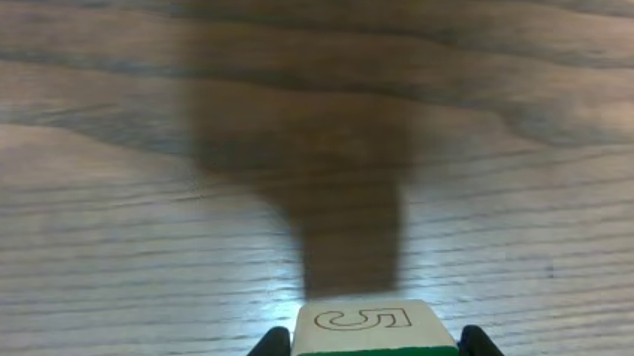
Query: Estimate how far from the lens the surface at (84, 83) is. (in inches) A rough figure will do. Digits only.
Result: 5
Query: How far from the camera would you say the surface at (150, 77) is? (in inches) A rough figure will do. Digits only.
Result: 5
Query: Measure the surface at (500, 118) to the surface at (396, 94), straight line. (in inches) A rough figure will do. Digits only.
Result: 1
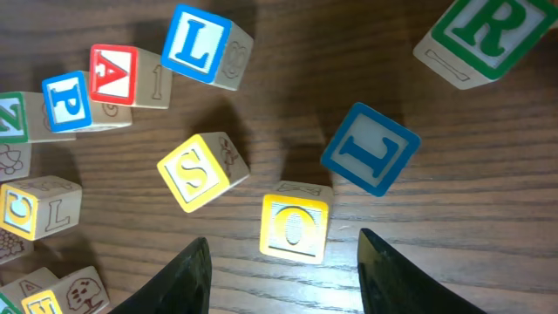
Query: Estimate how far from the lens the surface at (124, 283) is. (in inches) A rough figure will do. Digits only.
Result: 8
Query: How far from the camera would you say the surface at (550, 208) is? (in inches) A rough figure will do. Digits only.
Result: 5
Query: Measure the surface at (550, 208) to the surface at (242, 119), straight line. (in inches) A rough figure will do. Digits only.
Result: 6
